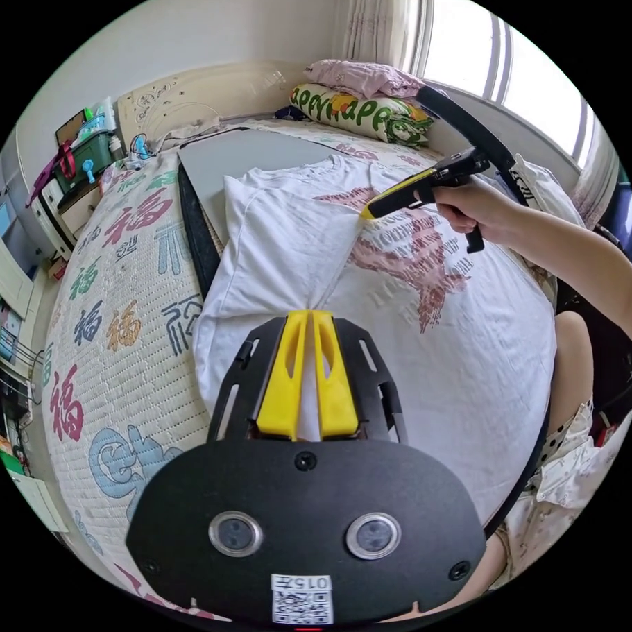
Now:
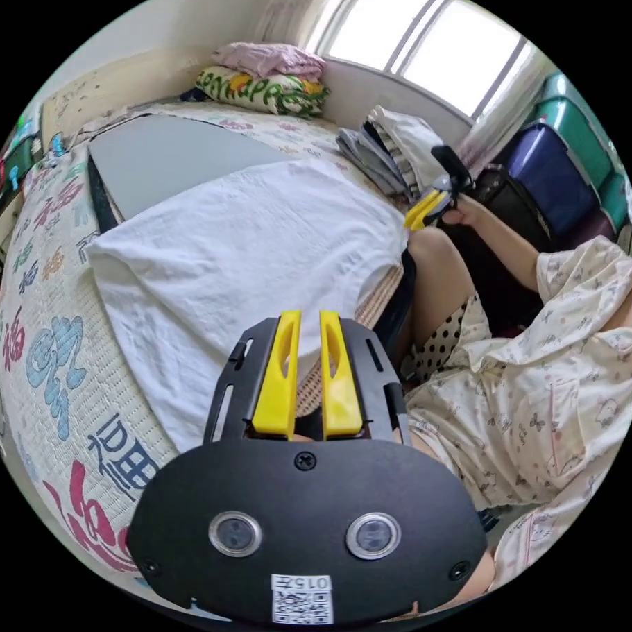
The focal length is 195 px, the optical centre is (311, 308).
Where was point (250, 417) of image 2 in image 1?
on the gripper
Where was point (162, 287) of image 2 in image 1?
hidden
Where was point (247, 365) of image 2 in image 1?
on the gripper
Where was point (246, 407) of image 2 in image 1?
on the gripper
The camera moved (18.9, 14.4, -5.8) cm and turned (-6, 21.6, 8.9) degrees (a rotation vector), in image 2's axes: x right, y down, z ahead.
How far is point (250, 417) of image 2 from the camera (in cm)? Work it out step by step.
Match in image 1: it moves with the camera, so can't triangulate
Depth by eye ≈ 6.2 cm
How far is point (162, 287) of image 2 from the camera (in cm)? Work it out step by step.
Match in image 1: hidden, so can't triangulate
Depth by eye ≈ 21.4 cm
